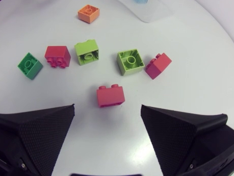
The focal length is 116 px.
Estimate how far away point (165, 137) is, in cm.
6.2
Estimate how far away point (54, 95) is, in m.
0.159
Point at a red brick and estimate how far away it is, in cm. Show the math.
Location: (110, 95)
Opposite edges: (97, 97), (123, 93)
Size in the image = sqrt((123 - 97)**2 + (97 - 93)**2) = 26 px
Actual size ~ 3.1 cm
Depth = focal length * actual size / size in the image = 116 * 3.1 / 26 = 13.8 cm
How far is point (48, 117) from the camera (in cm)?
6.2
